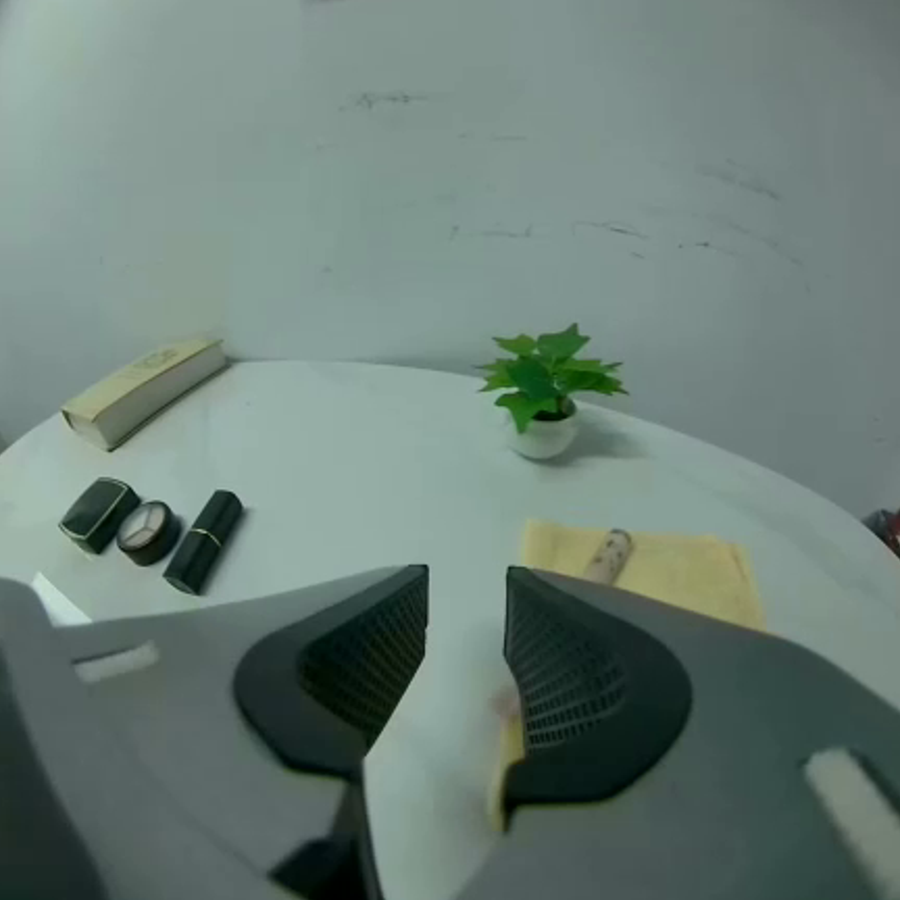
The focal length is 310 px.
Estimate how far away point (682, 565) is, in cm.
16.9
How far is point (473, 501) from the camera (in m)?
0.225
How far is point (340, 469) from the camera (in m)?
0.249
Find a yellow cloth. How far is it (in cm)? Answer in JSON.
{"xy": [701, 573], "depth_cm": 16.3}
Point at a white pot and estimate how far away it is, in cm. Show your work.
Pixel: (542, 440)
Edges: (508, 438), (576, 434)
Size in the image = √((576 - 508)² + (438 - 434)²) = 68 px
Physical size ≈ 5.4 cm
Distance from the camera = focal length · physical size / size in the image = 310 · 5.4 / 68 = 24.6 cm
